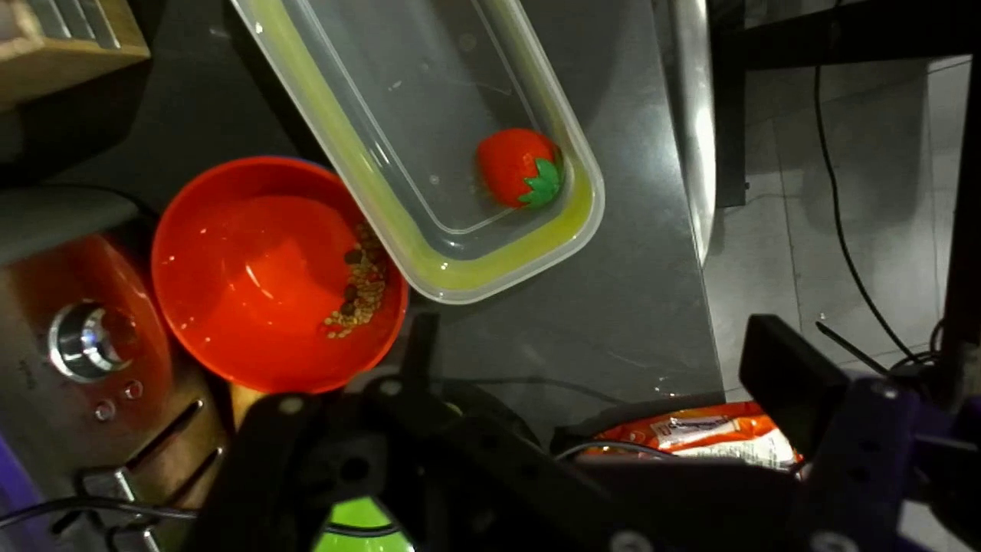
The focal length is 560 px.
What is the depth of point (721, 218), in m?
1.212
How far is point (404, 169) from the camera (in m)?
0.345
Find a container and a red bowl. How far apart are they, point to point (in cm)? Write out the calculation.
Container: at (414, 75), depth ≈ 32.9 cm
Red bowl: at (254, 240), depth ≈ 36.0 cm
Offset across the image ≈ 14.3 cm
Depth offset = 36.0 - 32.9 = 3.1 cm
Straight-line distance = √(offset across the image² + depth offset²) = √(14.3² + 3.1²) = 14.6 cm
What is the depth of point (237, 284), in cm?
36.9
